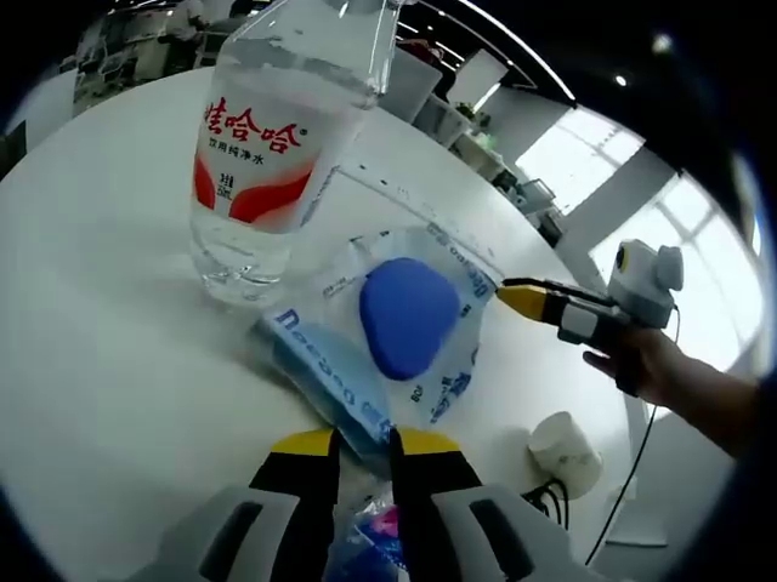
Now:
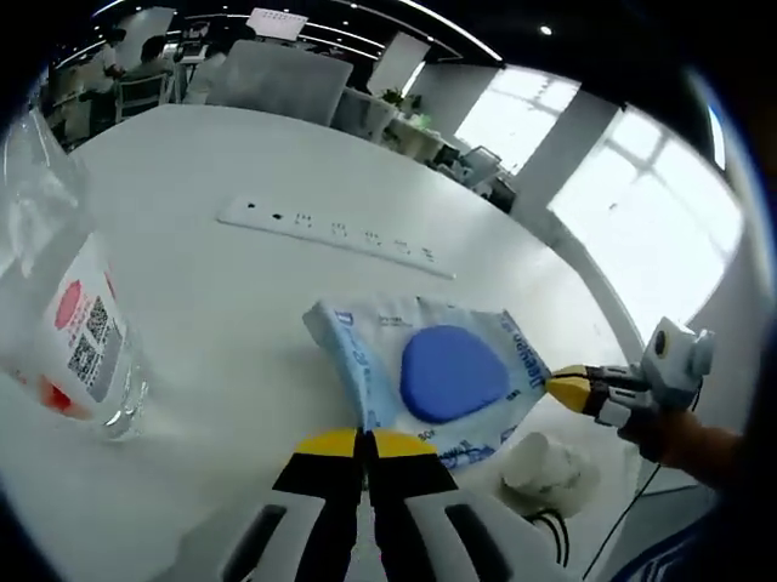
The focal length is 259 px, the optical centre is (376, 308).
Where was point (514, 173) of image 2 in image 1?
[564, 213]
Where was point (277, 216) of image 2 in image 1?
[383, 183]
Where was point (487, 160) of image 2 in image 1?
[542, 194]
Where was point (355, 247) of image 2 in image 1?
[442, 227]
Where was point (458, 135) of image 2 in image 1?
[519, 163]
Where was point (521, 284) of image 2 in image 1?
hidden
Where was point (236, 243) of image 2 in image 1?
[352, 191]
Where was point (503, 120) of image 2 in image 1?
[565, 159]
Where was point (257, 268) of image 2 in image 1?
[371, 215]
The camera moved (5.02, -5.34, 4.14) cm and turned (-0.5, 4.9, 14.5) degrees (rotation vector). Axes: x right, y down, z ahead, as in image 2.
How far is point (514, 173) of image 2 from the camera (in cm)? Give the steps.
Same point in image 1: (564, 213)
Lens distortion: too large to triangulate
Depth by eye ~ 260.0 cm
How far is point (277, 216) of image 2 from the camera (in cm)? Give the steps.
Same point in image 1: (383, 183)
Lens distortion: too large to triangulate
Depth by eye ~ 24.9 cm
